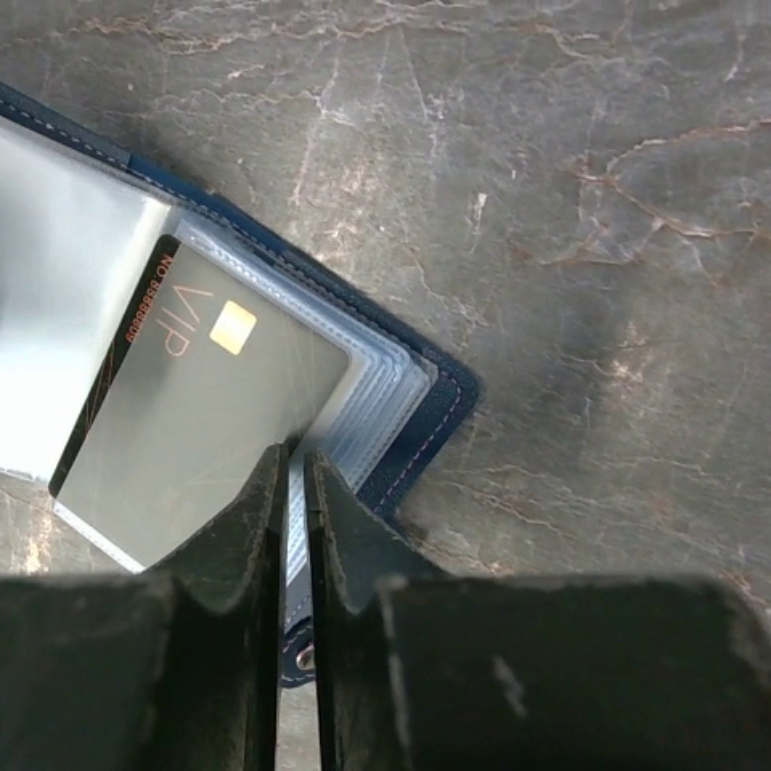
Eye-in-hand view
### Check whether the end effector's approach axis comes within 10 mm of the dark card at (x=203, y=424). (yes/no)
no

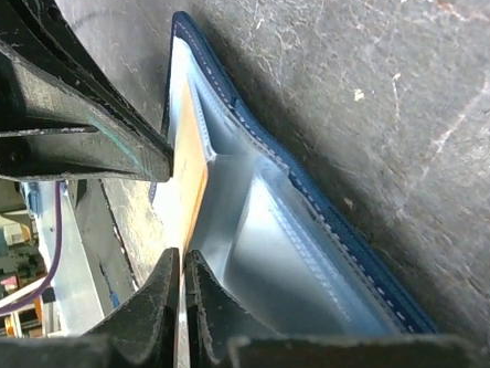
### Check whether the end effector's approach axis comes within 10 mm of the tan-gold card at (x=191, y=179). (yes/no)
no

